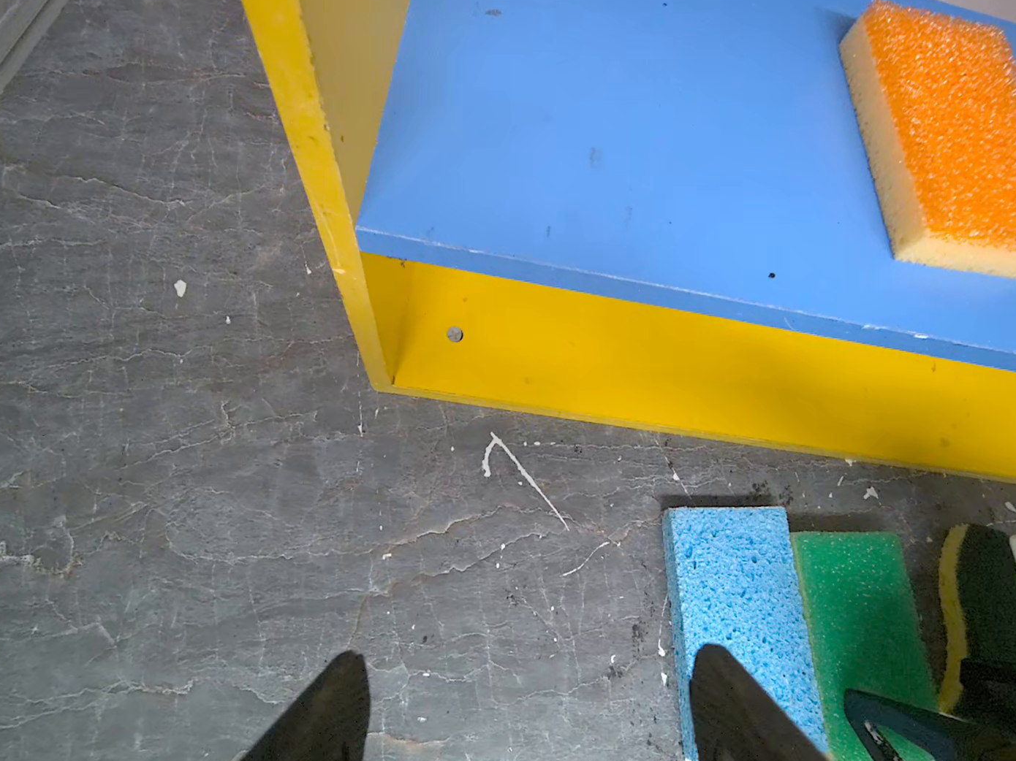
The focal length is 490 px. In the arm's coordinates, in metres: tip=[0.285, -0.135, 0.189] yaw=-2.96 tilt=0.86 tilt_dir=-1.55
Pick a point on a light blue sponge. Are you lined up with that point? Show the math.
Light blue sponge: at (734, 593)
Where the gripper would land if lowered straight down: (463, 644)
Offset right in the image ≈ 0.149 m
Offset up in the image ≈ 0.024 m
Image right, in the arm's axes = (cos(yaw), sin(yaw)) = (cos(-2.96), sin(-2.96)) = (-0.984, -0.181)
Image up, in the arm's axes = (-sin(yaw), cos(yaw)) = (0.181, -0.984)
Move = offset right × image right + offset up × image up = 0.149 × (-0.984, -0.181) + 0.024 × (0.181, -0.984) = (-0.142, -0.051) m
Target = tip + move = (0.285, -0.135) + (-0.142, -0.051) = (0.143, -0.186) m
Distance to move = √((-0.142)² + (-0.051)²) = 0.151 m
Lined up (within 0.02 m)? 0.151 ≥ 0.02, so no
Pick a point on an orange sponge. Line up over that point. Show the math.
Orange sponge: at (979, 206)
Where the gripper would land if lowered straight down: (463, 644)
Offset right in the image ≈ 0.175 m
Offset up in the image ≈ 0.147 m
Image right, in the arm's axes = (cos(yaw), sin(yaw)) = (cos(-2.96), sin(-2.96)) = (-0.984, -0.181)
Image up, in the arm's axes = (-sin(yaw), cos(yaw)) = (0.181, -0.984)
Move = offset right × image right + offset up × image up = 0.175 × (-0.984, -0.181) + 0.147 × (0.181, -0.984) = (-0.146, -0.176) m
Target = tip + move = (0.285, -0.135) + (-0.146, -0.176) = (0.139, -0.311) m
Distance to move = √((-0.146)² + (-0.176)²) = 0.229 m
Lined up before the move (within 0.02 m)? 0.229 ≥ 0.02, so no
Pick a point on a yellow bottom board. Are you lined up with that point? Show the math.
Yellow bottom board: at (555, 352)
Where the gripper would land if lowered straight down: (463, 644)
Offset right in the image ≈ 0.048 m
Offset up in the image ≈ 0.156 m
Image right, in the arm's axes = (cos(yaw), sin(yaw)) = (cos(-2.96), sin(-2.96)) = (-0.984, -0.181)
Image up, in the arm's axes = (-sin(yaw), cos(yaw)) = (0.181, -0.984)
Move = offset right × image right + offset up × image up = 0.048 × (-0.984, -0.181) + 0.156 × (0.181, -0.984) = (-0.019, -0.162) m
Target = tip + move = (0.285, -0.135) + (-0.019, -0.162) = (0.266, -0.297) m
Distance to move = √((-0.019)² + (-0.162)²) = 0.163 m
Lined up (within 0.02 m)? 0.163 ≥ 0.02, so no
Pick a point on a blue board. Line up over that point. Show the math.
Blue board: at (623, 145)
Where the gripper would land if lowered straight down: (463, 644)
Offset right in the image ≈ 0.043 m
Offset up in the image ≈ 0.172 m
Image right, in the arm's axes = (cos(yaw), sin(yaw)) = (cos(-2.96), sin(-2.96)) = (-0.984, -0.181)
Image up, in the arm's axes = (-sin(yaw), cos(yaw)) = (0.181, -0.984)
Move = offset right × image right + offset up × image up = 0.043 × (-0.984, -0.181) + 0.172 × (0.181, -0.984) = (-0.011, -0.177) m
Target = tip + move = (0.285, -0.135) + (-0.011, -0.177) = (0.274, -0.312) m
Distance to move = √((-0.011)² + (-0.177)²) = 0.177 m
Lined up before the move (within 0.02 m)? 0.177 ≥ 0.02, so no
